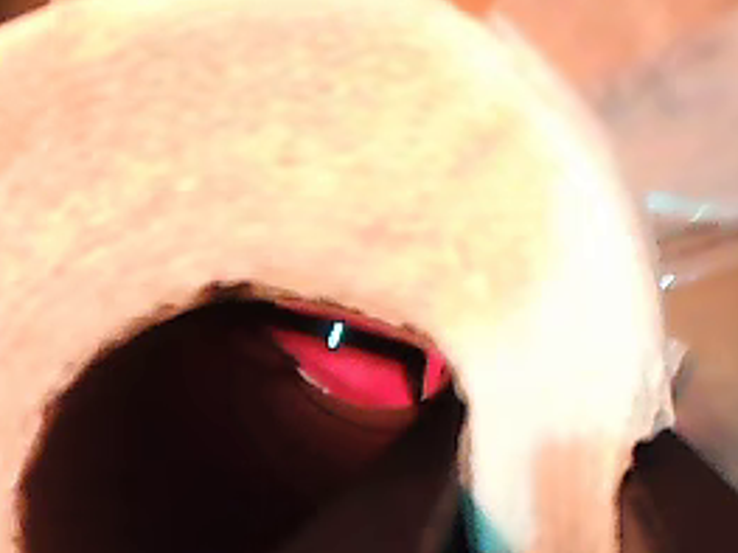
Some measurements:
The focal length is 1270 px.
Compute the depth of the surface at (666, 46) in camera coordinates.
18.7 inches
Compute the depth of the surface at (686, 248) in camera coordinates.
18.2 inches
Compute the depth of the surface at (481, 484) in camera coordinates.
4.1 inches
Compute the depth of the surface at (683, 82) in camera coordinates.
18.6 inches
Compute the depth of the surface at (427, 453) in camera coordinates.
4.5 inches
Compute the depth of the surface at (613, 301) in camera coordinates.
3.9 inches
